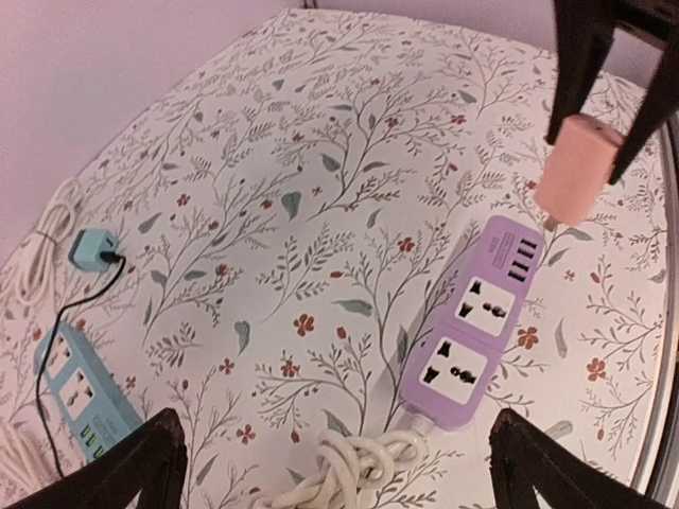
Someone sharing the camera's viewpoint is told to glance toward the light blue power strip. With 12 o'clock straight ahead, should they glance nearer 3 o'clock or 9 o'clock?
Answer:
9 o'clock.
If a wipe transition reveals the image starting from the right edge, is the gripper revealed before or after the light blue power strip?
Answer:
Before.
